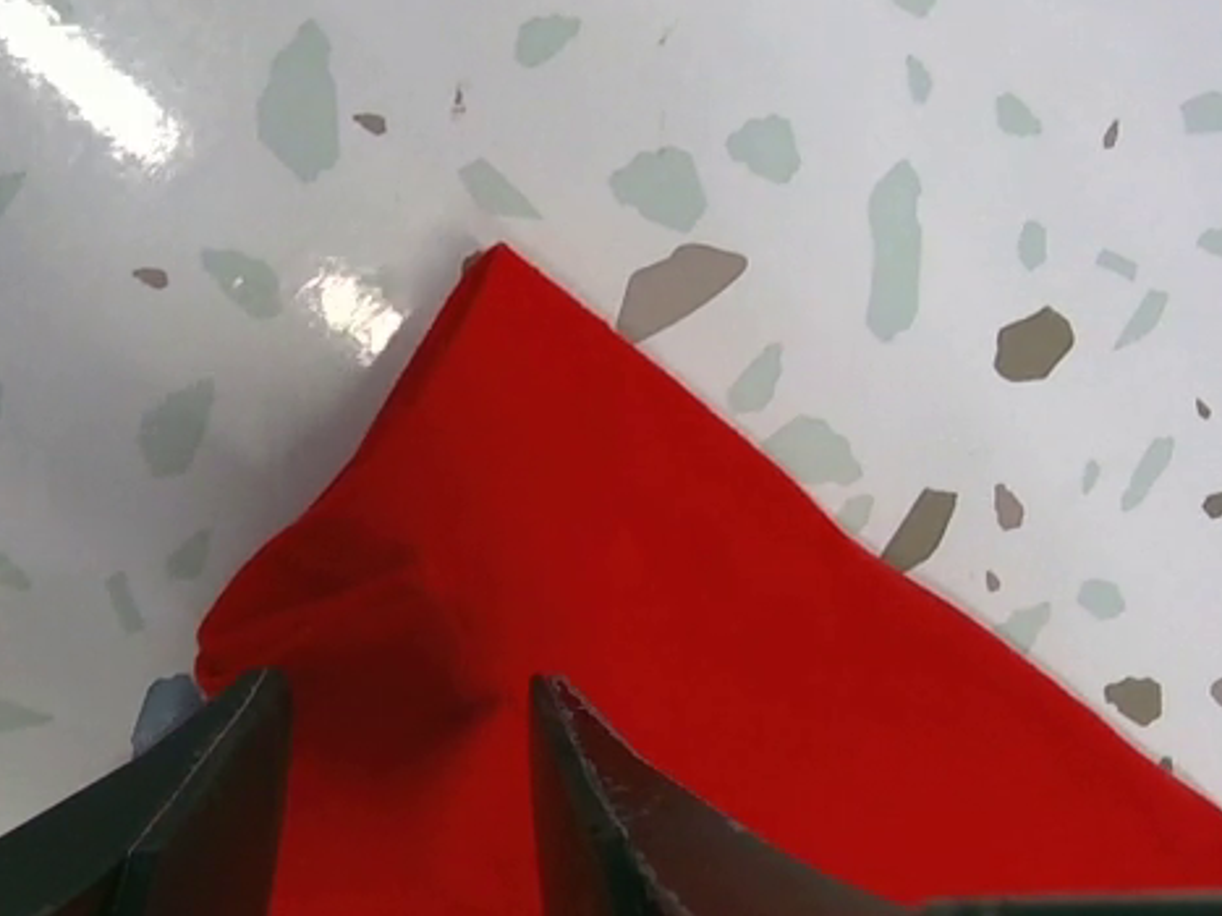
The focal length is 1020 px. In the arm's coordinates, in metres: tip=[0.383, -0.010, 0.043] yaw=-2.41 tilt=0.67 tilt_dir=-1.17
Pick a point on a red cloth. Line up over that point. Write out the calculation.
Red cloth: at (540, 511)
Where the gripper would land: (373, 638)
Offset right in the image ≈ 0.031 m
Offset up in the image ≈ 0.021 m
Image right, in the arm's axes = (cos(yaw), sin(yaw)) = (cos(-2.41), sin(-2.41)) = (-0.744, -0.668)
Image up, in the arm's axes = (-sin(yaw), cos(yaw)) = (0.668, -0.744)
Move = offset right × image right + offset up × image up = 0.031 × (-0.744, -0.668) + 0.021 × (0.668, -0.744) = (-0.009, -0.036) m
New position = tip + move = (0.383, -0.010) + (-0.009, -0.036) = (0.374, -0.046) m
Length of the move = √((-0.009)² + (-0.036)²) = 0.037 m
Lined up before the move (within 0.02 m)? 0.037 ≥ 0.02, so no
